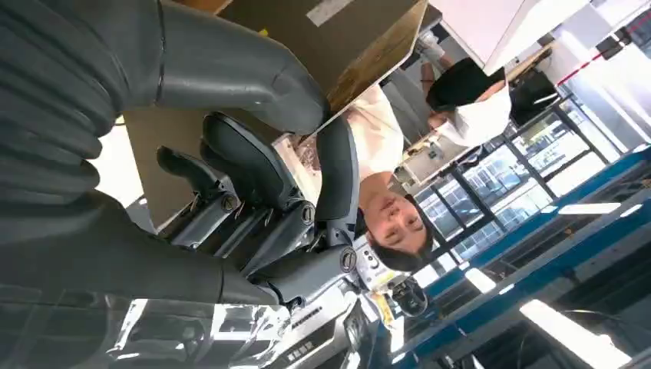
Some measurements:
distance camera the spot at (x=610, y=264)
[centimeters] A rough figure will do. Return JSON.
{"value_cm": 321}
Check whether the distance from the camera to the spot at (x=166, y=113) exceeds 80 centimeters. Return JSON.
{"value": false}
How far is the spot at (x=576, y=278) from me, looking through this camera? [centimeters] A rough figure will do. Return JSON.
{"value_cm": 333}
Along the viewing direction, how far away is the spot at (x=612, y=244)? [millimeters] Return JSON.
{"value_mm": 3366}
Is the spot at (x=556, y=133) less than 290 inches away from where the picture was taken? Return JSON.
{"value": true}
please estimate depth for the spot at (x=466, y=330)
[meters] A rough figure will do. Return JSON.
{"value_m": 3.62}
